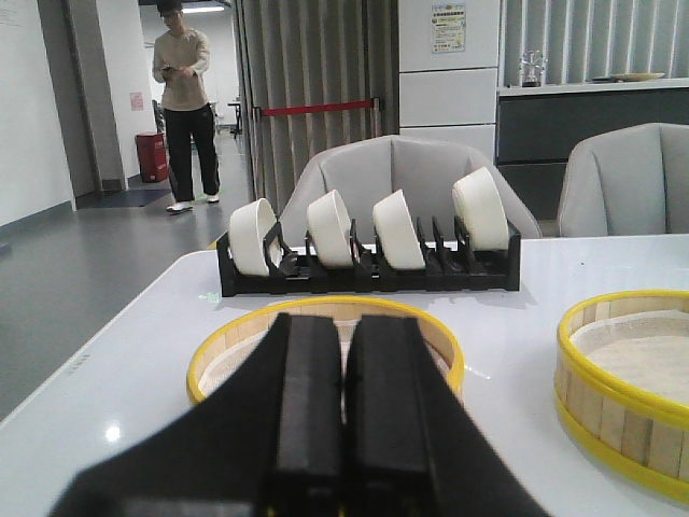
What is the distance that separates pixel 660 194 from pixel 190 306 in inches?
36.27

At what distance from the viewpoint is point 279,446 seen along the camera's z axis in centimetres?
7.4

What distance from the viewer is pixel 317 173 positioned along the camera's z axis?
3.461 feet

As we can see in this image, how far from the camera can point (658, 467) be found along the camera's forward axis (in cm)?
35.1

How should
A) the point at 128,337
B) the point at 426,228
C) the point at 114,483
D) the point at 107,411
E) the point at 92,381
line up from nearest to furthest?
the point at 114,483 → the point at 107,411 → the point at 92,381 → the point at 128,337 → the point at 426,228

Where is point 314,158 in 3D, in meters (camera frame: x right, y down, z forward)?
(-0.062, -0.155, 1.083)

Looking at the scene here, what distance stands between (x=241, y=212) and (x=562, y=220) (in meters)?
0.60

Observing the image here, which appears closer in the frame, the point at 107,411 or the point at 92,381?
the point at 107,411

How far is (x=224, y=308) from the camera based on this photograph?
2.285 feet

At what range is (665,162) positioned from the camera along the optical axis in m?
1.07

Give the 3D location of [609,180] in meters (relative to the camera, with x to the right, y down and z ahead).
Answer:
(0.523, -0.107, 1.052)

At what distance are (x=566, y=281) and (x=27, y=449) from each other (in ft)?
2.11

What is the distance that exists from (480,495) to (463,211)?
0.67 m

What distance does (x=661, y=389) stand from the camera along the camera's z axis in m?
0.42

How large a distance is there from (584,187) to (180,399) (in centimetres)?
84.5

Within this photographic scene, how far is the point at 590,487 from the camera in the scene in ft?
1.20

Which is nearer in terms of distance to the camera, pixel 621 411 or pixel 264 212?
pixel 621 411

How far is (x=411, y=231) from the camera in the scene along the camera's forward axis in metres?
0.69

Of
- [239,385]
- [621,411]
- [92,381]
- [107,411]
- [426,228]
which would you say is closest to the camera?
[239,385]

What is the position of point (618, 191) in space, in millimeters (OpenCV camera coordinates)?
(539, -85, 1050)

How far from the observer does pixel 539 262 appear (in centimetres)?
80.4

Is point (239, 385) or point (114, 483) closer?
point (114, 483)

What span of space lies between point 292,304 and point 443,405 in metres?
0.46
